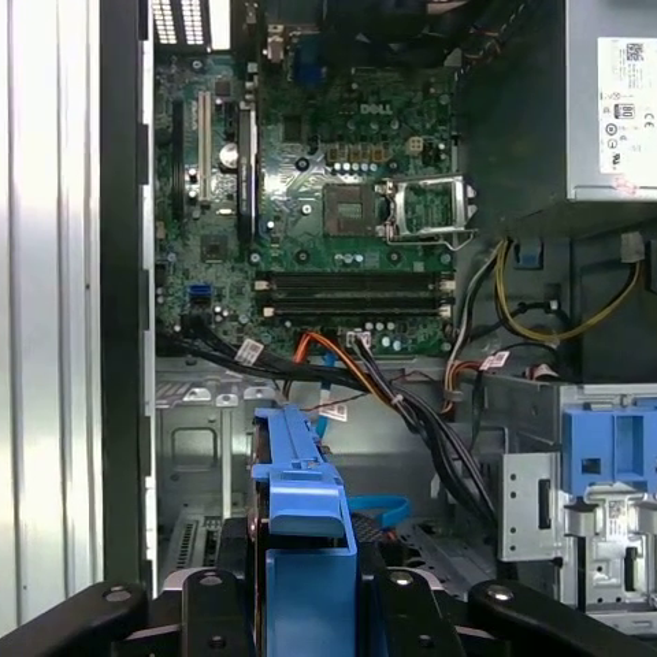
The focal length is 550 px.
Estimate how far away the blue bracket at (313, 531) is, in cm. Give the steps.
Actual size ≈ 2.0 cm
Endpoints: (271, 535), (351, 528)
Apparent size = √((351 − 271)² + (535 − 528)²) = 80 px
Depth = focal length × actual size / apparent size = 550 × 2.0 / 80 = 13.8 cm
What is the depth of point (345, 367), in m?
0.404
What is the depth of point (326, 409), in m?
0.393
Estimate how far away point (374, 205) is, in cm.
44.2
